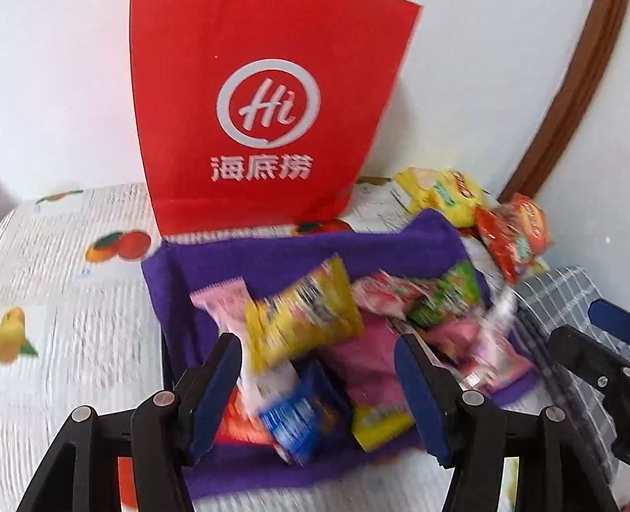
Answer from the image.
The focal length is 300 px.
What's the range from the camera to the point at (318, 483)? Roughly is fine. The point at (318, 483) appears at a camera distance of 0.18 m.
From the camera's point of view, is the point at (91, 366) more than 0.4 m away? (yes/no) no
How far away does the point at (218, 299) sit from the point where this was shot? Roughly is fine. Looking through the camera, the point at (218, 299) is about 0.24 m away.
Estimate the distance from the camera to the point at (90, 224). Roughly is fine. From the viewpoint of this photo, the point at (90, 224) is 0.29 m away.
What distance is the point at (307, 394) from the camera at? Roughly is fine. The camera sees the point at (307, 394) at a depth of 0.19 m.
